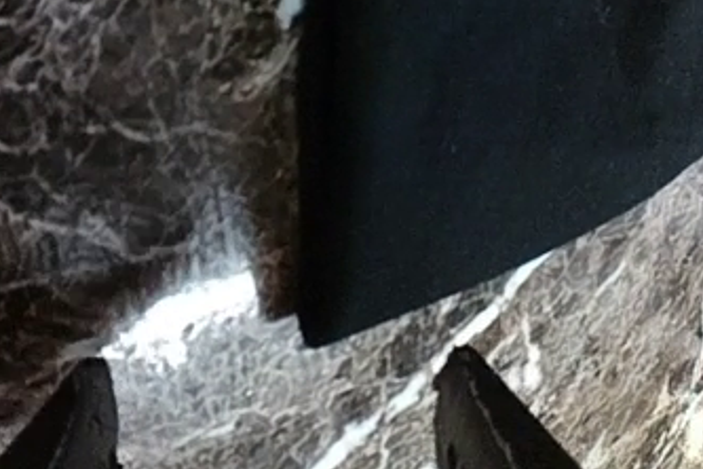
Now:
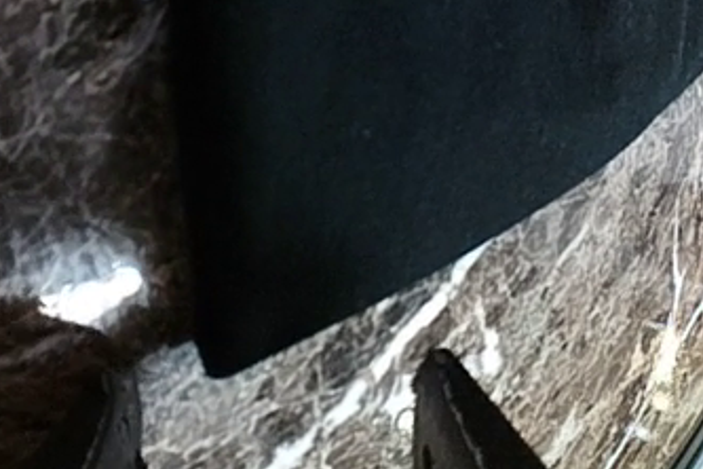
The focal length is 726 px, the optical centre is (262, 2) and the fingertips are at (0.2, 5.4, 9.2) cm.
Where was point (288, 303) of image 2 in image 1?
[375, 286]
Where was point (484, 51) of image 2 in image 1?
[548, 92]
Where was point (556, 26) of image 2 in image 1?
[607, 76]
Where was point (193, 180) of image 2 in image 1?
[308, 178]
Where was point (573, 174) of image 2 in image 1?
[615, 203]
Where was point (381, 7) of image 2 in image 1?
[469, 48]
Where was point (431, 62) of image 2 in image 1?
[506, 96]
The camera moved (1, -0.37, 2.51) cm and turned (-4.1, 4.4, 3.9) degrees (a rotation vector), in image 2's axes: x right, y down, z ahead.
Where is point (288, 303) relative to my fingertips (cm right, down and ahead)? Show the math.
In image 1: (375, 286)
Lens distortion: large, but it has little effect on this depth
Corrected for the turn = (375, 286) rotated by (4.1, -4.4, -3.9) degrees = (333, 219)
Shift in y = 219 − 303 = -84 px
Pixels from centre = 219 − 2 = 217 px
Depth = (focal length × move down − pixels from centre × move ahead) / shift = (726 × (-0.37) − 217 × 2.51) / (-84) = (-268.62 − 544.67) / (-84) = -813.29 / (-84) = 9.7 cm
Right of the camera ≈ 0.4 cm
Down from the camera ≈ 4.3 cm
Offset = (right, down, depth) − fingertips = (0.4, 4.3, 9.7) − (0.2, 5.4, 9.2) = (0.2, -1.1, 0.5) cm
Between the fingers? maybe
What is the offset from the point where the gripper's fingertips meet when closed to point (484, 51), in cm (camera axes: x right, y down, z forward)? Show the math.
In image 1: (548, 92)
Lens distortion: too large to triangulate
Depth ≈ 13.0 cm
Right of the camera = (x − centre x) × depth / focal length = (484 − 262) × 13.0 / 726 = 4.0 cm
Down from the camera = (y − centre y) × depth / focal length = (51 − 2) × 13.0 / 726 = 0.9 cm
Offset = (right, down, depth) − fingertips = (4.0, 0.9, 13.0) − (0.2, 5.4, 9.2) = (3.8, -4.5, 3.8) cm
Between the fingers? no
